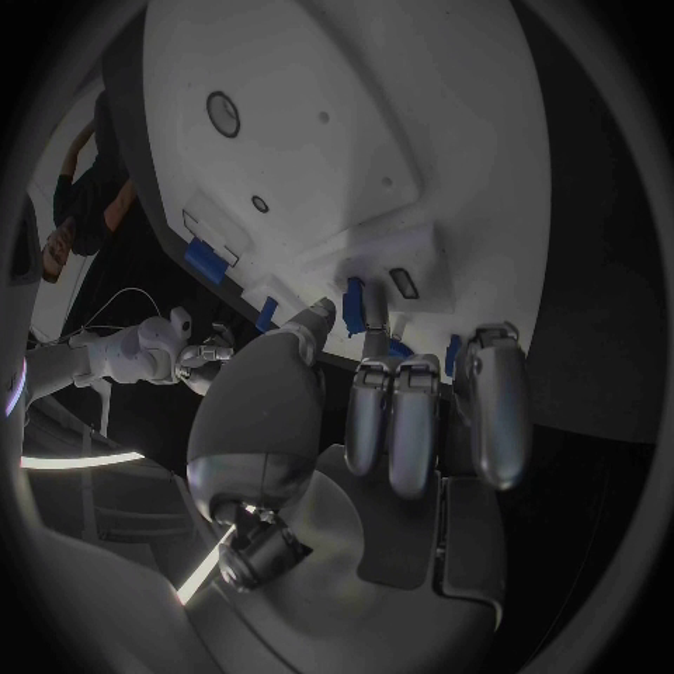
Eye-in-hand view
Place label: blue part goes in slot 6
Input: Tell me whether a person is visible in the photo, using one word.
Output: Yes
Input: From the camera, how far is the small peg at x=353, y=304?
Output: approx. 0.13 meters
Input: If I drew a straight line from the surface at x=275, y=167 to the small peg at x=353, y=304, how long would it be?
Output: approx. 0.08 meters
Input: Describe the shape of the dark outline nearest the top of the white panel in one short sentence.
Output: It is an oval ring.
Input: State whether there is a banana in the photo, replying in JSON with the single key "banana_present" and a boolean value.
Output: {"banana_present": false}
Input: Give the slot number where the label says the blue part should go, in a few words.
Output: Slot 6
